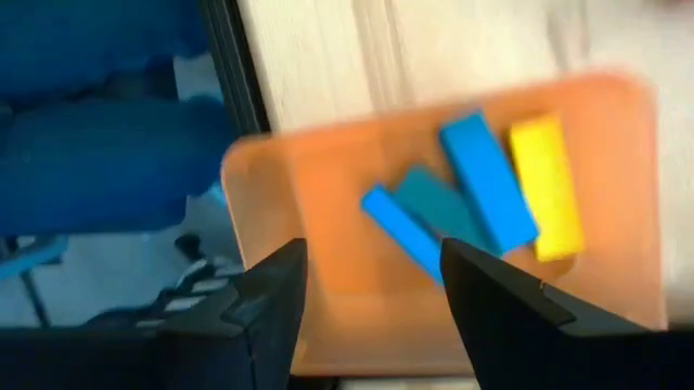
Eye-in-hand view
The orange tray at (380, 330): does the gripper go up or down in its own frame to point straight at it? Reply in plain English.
The gripper should go down.
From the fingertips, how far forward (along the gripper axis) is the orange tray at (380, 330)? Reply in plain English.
The orange tray: 10.4 cm.
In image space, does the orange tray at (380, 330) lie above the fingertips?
No.
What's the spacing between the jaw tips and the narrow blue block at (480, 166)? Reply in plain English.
About 10.0 cm.
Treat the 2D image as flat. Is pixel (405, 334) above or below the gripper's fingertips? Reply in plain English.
Pixel (405, 334) appears below the gripper's fingertips in the 2D image.
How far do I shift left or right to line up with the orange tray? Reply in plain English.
That's 1.3 cm to the right.
